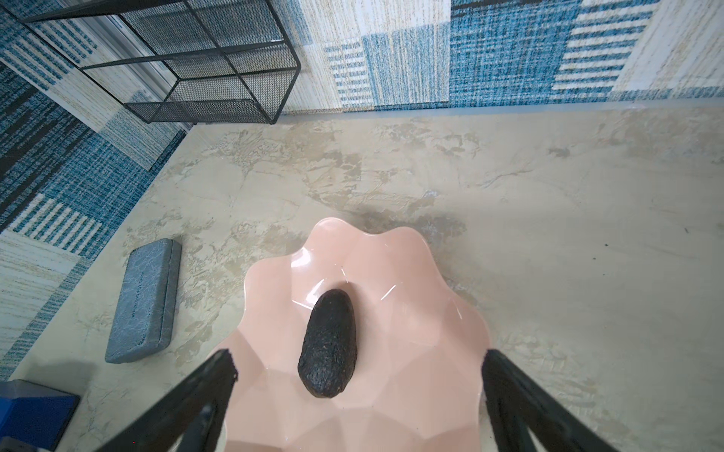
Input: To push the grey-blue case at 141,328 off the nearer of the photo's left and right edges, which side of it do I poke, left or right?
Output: Right
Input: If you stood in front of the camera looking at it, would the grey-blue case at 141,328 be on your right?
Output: Yes
